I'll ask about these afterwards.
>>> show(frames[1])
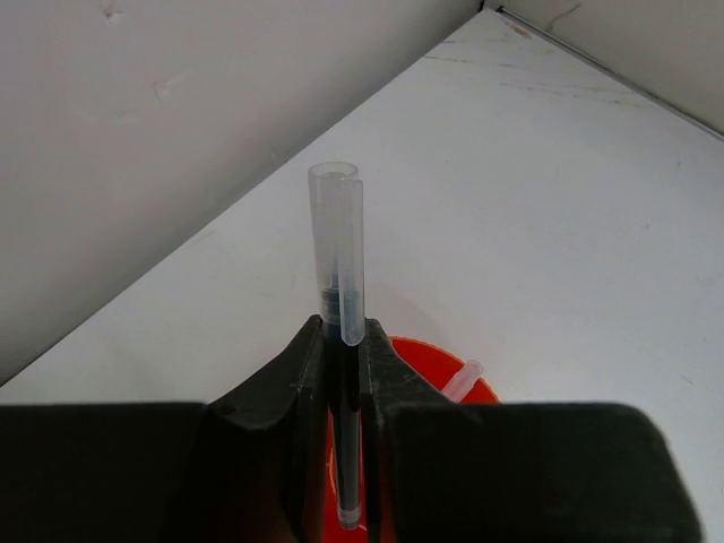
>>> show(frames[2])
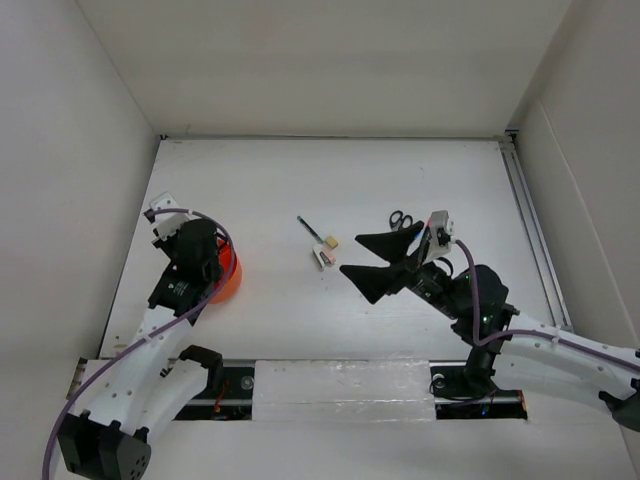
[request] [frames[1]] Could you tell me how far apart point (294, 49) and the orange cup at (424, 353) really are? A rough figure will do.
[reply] 12 inches
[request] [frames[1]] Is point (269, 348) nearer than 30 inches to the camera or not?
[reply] Yes
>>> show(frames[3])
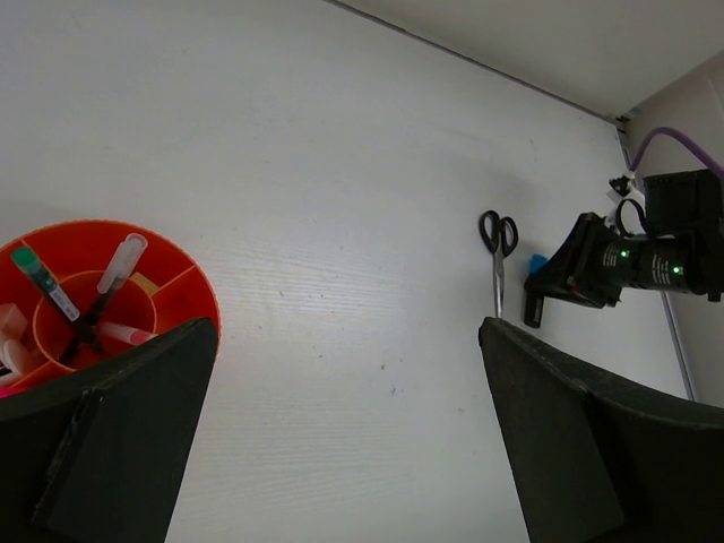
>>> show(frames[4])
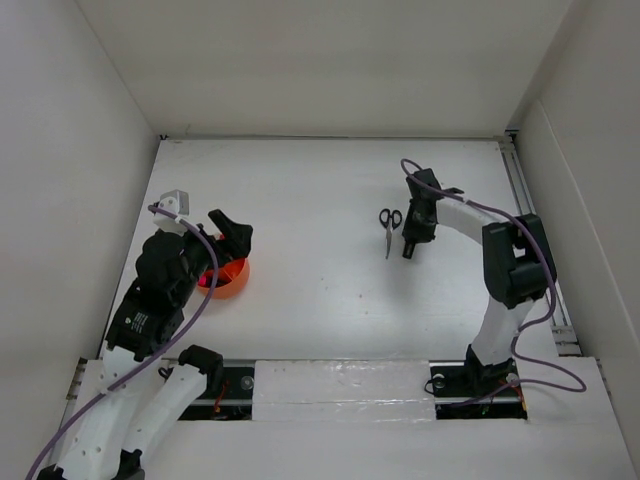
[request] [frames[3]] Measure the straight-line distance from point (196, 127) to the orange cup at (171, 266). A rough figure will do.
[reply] 8 inches
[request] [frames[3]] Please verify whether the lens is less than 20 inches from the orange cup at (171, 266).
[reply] Yes
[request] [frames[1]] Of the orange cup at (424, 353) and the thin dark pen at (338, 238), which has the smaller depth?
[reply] The thin dark pen
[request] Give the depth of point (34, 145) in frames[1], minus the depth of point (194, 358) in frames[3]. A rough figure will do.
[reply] 6 inches
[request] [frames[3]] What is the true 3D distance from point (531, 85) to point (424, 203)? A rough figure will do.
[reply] 15 inches
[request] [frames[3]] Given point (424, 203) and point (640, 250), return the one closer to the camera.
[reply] Point (640, 250)
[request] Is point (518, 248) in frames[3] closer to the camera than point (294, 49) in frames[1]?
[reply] No
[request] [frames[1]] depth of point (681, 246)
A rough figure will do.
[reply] 16 inches
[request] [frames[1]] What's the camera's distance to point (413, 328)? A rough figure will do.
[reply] 14 inches
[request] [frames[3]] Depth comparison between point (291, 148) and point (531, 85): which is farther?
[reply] Point (531, 85)
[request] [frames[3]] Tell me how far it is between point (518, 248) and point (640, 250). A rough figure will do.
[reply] 7 inches
